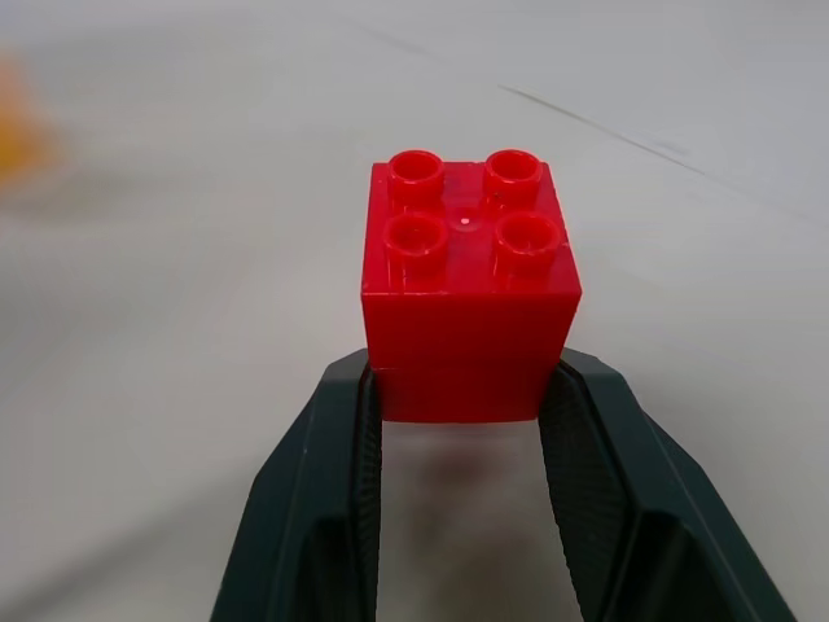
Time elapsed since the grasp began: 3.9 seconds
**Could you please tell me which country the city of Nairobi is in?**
Nairobi is in Kenya.

**How wide is the red cube seen at (468, 305) where the fingers would close on it in mm?**
30 mm.

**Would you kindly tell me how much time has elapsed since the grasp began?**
3.9 seconds

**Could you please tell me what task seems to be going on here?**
A gripper is holding a toy building block above a pale surface.

**Sanity check: how long is the red cube seen at (468, 305) really in mm?**
46 mm.

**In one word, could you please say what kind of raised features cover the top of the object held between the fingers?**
Studs

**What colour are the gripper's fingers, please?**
Black or dark grey

